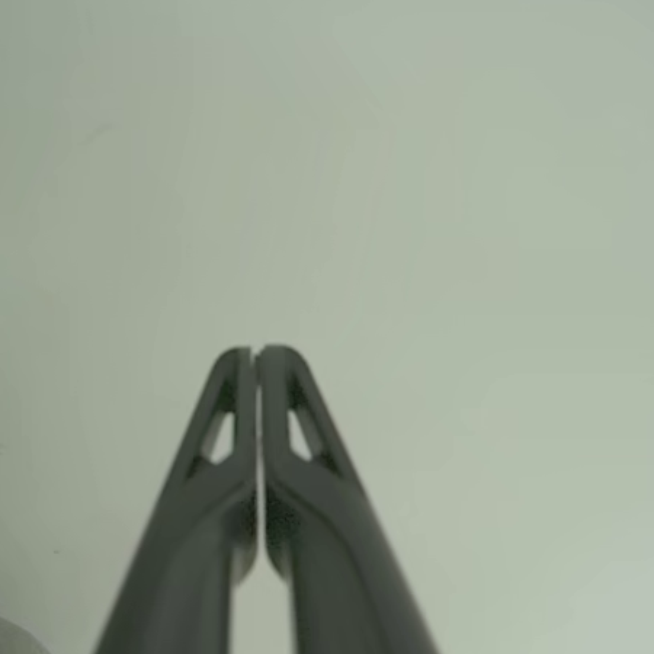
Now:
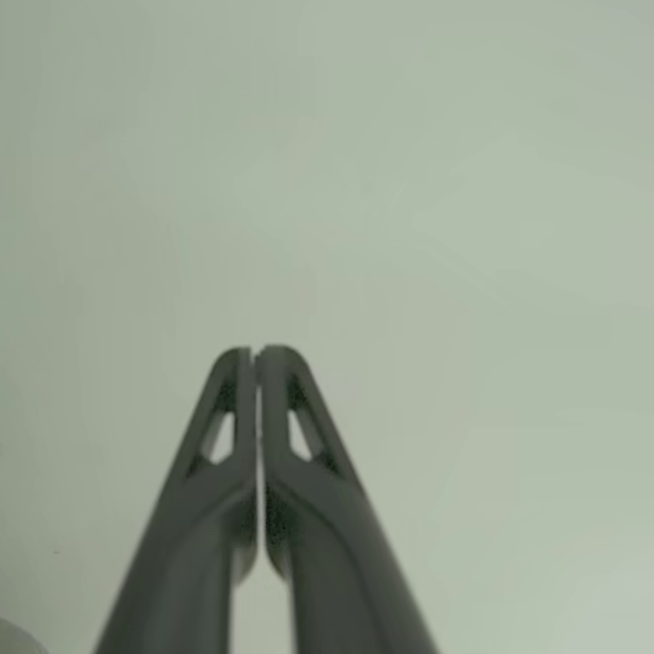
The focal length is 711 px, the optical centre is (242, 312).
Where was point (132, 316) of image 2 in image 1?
[133, 315]
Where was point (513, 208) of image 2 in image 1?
[514, 207]
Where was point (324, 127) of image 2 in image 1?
[325, 125]
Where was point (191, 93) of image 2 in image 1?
[191, 92]
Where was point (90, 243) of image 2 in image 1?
[91, 242]
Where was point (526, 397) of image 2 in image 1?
[527, 396]
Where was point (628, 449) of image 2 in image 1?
[629, 448]
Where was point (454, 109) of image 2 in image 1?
[454, 108]
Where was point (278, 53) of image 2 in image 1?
[278, 51]
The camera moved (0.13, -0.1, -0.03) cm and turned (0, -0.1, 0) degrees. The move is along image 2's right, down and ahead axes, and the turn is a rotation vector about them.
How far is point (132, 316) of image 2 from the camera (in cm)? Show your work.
In image 1: (133, 315)
Lens distortion: small
With the camera's turn undone = (133, 315) rotated by (0, 0.1, 0) degrees = (134, 315)
Parallax in x = 134 − 132 = 2 px, too small to triangulate
Estimated depth ≈ 72.0 cm
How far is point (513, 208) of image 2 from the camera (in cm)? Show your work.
In image 1: (514, 207)
Lens distortion: small
With the camera's turn undone = (514, 207) rotated by (0, 0.1, 0) degrees = (515, 207)
Parallax in x = 515 − 513 = 2 px, too small to triangulate
Estimated depth ≈ 64.7 cm
